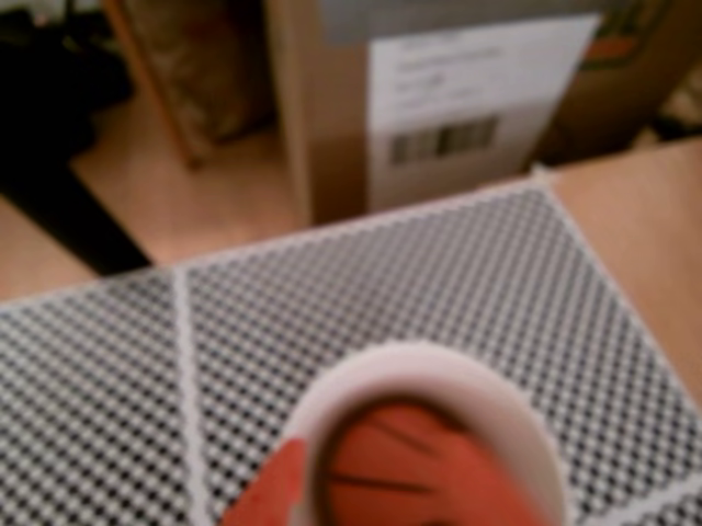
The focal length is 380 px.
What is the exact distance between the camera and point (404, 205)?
50.2 cm

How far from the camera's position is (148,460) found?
19.4 cm

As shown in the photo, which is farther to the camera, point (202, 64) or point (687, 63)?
point (202, 64)

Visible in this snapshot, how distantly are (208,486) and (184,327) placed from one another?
0.086 m

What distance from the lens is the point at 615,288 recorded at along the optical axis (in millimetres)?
244

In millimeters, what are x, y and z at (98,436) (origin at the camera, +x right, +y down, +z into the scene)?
(-131, 88, 198)

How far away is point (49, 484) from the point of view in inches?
7.36

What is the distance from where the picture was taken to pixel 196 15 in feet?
2.240

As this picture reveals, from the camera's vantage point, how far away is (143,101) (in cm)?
104.2

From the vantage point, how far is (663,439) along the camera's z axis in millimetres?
203

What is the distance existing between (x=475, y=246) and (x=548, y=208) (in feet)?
0.213

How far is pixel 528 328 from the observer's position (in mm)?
231

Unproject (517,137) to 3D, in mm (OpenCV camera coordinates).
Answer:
(193, -150, 437)

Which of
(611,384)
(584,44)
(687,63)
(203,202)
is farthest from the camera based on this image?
(203,202)

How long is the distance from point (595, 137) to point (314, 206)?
36.1 cm

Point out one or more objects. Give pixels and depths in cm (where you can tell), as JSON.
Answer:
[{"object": "orange-red basketball", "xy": [384, 467]}, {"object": "cream-white cup", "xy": [516, 423]}, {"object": "cardboard box", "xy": [440, 98], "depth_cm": 35.7}]

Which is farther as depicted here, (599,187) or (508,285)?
(599,187)

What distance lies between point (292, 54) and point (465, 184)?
281 mm
